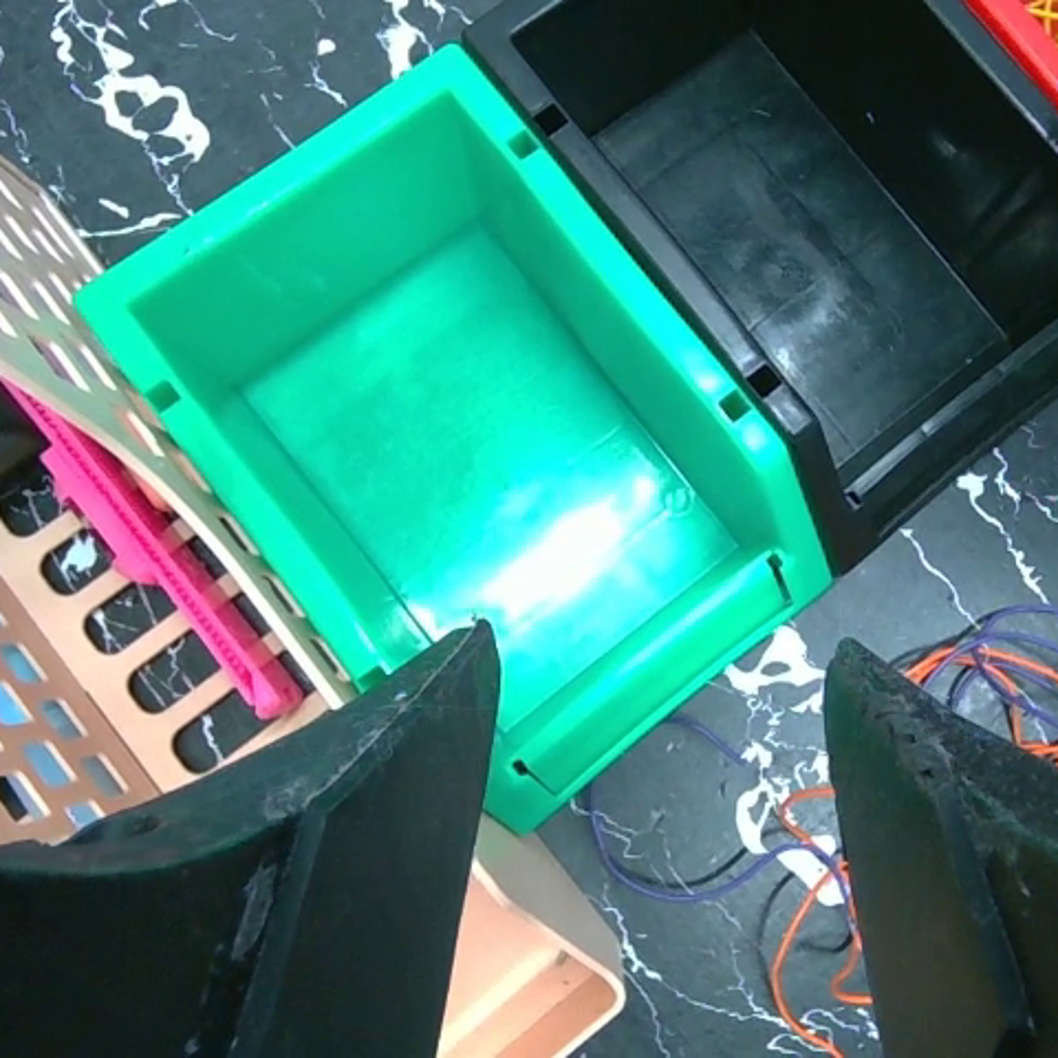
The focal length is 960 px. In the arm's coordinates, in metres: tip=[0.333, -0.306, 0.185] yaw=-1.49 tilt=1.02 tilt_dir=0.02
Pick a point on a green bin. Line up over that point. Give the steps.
Green bin: at (428, 380)
Where the gripper would land: (621, 661)
Offset right in the picture ≈ -0.064 m
Offset up in the picture ≈ 0.093 m
Picture right, in the arm's axes = (cos(yaw), sin(yaw)) = (cos(-1.49), sin(-1.49)) = (0.081, -0.997)
Picture up, in the arm's axes = (-sin(yaw), cos(yaw)) = (0.997, 0.081)
Move = offset right × picture right + offset up × picture up = -0.064 × (0.081, -0.997) + 0.093 × (0.997, 0.081) = (0.088, 0.071) m
Goal = tip + move = (0.333, -0.306) + (0.088, 0.071) = (0.421, -0.235) m
Distance to move = √(0.088² + 0.071²) = 0.113 m
Lined up before the move (within 0.02 m)? 0.113 ≥ 0.02, so no
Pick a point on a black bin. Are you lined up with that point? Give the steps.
Black bin: at (851, 188)
Where the gripper would land: (621, 661)
Offset right in the picture ≈ 0.082 m
Offset up in the picture ≈ 0.166 m
Picture right, in the arm's axes = (cos(yaw), sin(yaw)) = (cos(-1.49), sin(-1.49)) = (0.081, -0.997)
Picture up, in the arm's axes = (-sin(yaw), cos(yaw)) = (0.997, 0.081)
Move = offset right × picture right + offset up × picture up = 0.082 × (0.081, -0.997) + 0.166 × (0.997, 0.081) = (0.172, -0.068) m
Goal = tip + move = (0.333, -0.306) + (0.172, -0.068) = (0.505, -0.374) m
Distance to move = √(0.172² + (-0.068)²) = 0.185 m
Lined up (within 0.02 m)? 0.185 ≥ 0.02, so no
